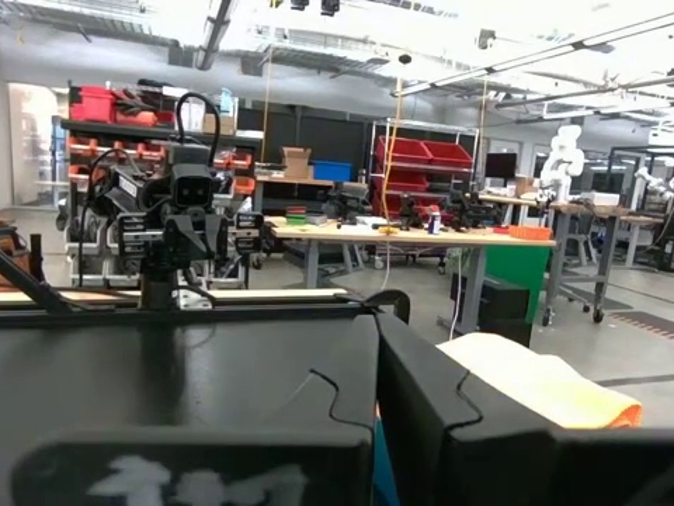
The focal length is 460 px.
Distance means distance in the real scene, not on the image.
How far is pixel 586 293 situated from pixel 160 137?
3.504 m

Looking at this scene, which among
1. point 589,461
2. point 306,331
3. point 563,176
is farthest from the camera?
point 563,176

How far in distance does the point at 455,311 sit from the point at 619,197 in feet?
5.502

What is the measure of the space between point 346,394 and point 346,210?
283.1cm

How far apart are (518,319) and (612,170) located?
298.9cm

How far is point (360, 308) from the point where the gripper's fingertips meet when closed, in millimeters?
728

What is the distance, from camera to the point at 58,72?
16.085 feet

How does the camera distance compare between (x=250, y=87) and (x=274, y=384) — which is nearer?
(x=274, y=384)

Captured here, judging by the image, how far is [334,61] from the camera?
16.849 feet

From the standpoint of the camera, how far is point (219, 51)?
5050mm

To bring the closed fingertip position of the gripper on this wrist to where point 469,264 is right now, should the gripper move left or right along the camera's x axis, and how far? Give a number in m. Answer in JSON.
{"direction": "right", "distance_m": 0.865}

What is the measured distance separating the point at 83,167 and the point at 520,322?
2683 mm

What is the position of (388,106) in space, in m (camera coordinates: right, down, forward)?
(0.594, -1.709, 5.324)

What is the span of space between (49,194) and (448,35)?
4743 mm

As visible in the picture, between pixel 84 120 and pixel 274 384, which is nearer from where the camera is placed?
pixel 274 384

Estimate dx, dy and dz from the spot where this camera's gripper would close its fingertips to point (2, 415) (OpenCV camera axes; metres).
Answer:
(-0.335, 0.139, 0.323)

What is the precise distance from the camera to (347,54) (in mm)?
5087

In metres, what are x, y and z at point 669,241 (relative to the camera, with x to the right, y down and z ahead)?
(3.789, -0.137, 5.224)

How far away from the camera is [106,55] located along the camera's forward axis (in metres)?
4.971

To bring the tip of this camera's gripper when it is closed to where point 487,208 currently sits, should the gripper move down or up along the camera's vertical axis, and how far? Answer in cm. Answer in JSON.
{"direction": "up", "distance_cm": 31.0}

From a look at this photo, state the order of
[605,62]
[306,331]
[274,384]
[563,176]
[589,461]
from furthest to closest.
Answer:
[605,62], [563,176], [306,331], [274,384], [589,461]

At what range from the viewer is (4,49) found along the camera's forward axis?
15.701 ft

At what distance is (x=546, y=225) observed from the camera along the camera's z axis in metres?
3.454

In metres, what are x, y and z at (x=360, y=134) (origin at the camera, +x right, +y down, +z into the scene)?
(0.241, -1.249, 4.811)

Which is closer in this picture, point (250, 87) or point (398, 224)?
point (398, 224)

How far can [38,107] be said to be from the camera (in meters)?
4.874

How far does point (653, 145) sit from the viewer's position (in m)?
5.038
